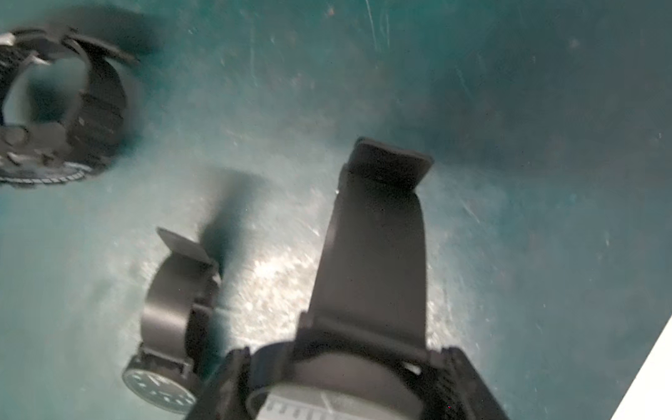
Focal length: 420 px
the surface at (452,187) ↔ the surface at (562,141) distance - 5.4cm
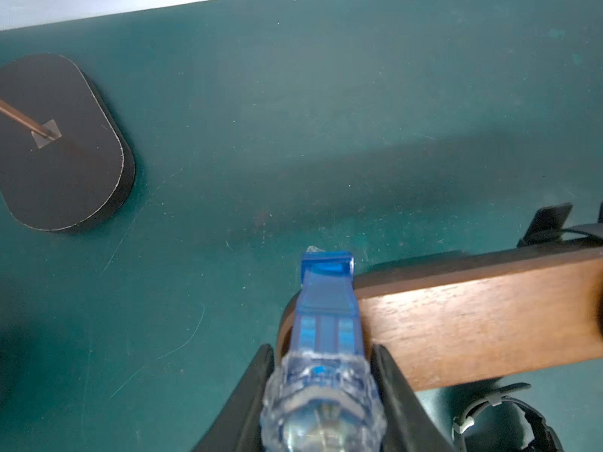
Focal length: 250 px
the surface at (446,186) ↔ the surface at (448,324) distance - 20.4cm
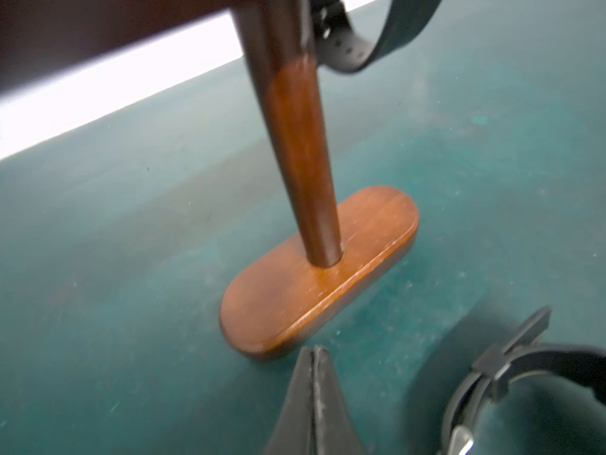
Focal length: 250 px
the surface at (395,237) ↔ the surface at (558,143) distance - 14.8cm
